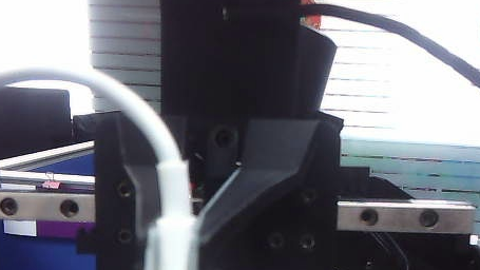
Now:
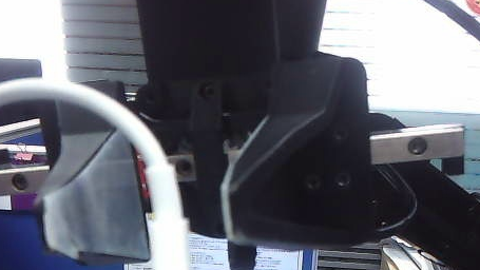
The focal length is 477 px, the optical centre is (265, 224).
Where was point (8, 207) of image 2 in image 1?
[34, 233]
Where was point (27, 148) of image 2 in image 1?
[55, 176]
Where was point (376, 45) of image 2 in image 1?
[394, 80]
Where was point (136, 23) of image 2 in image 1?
[161, 57]
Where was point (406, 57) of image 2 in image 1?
[424, 92]
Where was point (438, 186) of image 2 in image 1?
moved
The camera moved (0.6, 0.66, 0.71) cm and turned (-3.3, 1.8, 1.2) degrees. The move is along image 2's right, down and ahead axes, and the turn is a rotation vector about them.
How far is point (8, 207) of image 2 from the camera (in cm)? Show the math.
In image 1: (34, 233)
Lens distortion: small
Without the rotation = (34, 233) rotated by (3.3, -1.8, -1.2) degrees = (15, 211)
Shift in x = 15 - 8 = 7 px, too small to triangulate
Estimated depth ~ 77.1 cm
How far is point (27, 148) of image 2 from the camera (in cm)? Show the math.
In image 1: (55, 176)
Lens distortion: small
Without the rotation = (55, 176) rotated by (3.3, -1.8, -1.2) degrees = (34, 152)
Shift in x = 34 - 27 = 7 px, too small to triangulate
Estimated depth ~ 74.5 cm
